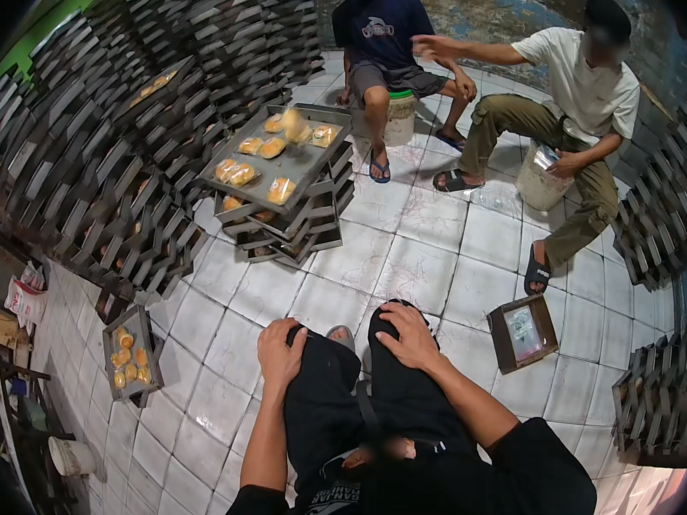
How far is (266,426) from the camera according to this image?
391 mm

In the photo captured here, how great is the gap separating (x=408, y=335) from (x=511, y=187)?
117.8 centimetres

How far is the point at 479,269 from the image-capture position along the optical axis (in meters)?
1.04

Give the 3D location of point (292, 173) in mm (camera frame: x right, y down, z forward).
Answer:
(-173, -285, 857)

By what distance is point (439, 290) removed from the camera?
1.03 metres

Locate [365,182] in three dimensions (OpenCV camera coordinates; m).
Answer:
(0.113, -0.386, 1.321)

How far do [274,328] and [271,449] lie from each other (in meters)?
0.25

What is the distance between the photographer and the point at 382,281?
1.09 metres

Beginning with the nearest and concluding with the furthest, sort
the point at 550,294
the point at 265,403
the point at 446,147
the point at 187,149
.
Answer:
1. the point at 265,403
2. the point at 550,294
3. the point at 187,149
4. the point at 446,147

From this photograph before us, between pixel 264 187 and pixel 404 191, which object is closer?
pixel 264 187

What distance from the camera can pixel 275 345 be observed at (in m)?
0.48

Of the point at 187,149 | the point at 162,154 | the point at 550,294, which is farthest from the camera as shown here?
the point at 187,149

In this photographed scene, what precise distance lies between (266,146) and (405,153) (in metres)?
0.82

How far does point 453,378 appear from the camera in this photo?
16.50 inches

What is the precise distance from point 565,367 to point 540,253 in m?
0.53

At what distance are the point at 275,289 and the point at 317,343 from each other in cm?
61.9

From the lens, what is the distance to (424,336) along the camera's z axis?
0.48 metres

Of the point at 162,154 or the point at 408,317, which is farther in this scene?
the point at 162,154

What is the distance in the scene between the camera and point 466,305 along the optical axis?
0.98 metres

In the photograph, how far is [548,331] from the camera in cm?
74.8

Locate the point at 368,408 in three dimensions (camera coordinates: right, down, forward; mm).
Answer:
(49, 301, 463)

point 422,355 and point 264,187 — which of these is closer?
point 422,355

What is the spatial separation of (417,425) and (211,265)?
1219 mm
